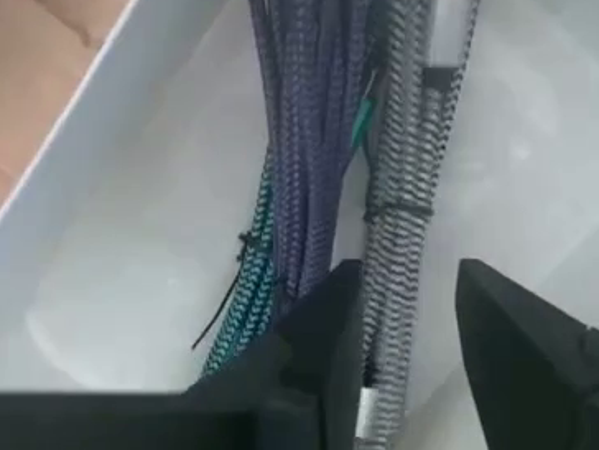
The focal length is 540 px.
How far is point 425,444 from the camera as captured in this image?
16.1cm

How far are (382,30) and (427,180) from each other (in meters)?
0.037

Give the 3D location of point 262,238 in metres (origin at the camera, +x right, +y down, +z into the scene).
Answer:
(-0.009, 0.003, 0.140)

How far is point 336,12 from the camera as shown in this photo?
11.0 centimetres

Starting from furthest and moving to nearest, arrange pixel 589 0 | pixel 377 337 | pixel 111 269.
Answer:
pixel 111 269 > pixel 377 337 > pixel 589 0

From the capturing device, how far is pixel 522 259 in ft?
0.522

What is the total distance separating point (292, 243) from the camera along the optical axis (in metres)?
0.131

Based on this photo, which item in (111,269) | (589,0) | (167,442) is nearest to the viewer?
(167,442)

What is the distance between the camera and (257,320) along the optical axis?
146mm

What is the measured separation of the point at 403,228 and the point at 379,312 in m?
0.024

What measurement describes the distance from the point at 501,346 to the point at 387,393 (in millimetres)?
75

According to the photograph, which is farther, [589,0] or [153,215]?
[153,215]

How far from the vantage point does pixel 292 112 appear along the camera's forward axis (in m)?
0.118

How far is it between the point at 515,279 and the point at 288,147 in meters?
0.087

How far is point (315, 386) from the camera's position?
62 millimetres

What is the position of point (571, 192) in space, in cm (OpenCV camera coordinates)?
(8.0, -1.0, 15.1)

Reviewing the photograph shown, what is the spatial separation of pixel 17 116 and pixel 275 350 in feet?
0.415

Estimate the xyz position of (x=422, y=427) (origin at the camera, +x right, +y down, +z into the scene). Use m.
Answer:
(0.039, 0.064, 0.169)

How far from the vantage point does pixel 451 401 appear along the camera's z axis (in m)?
0.165

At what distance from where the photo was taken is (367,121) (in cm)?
12.8

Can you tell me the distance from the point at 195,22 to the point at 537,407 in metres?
0.119

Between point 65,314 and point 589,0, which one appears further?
point 65,314

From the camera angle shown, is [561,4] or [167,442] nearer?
[167,442]
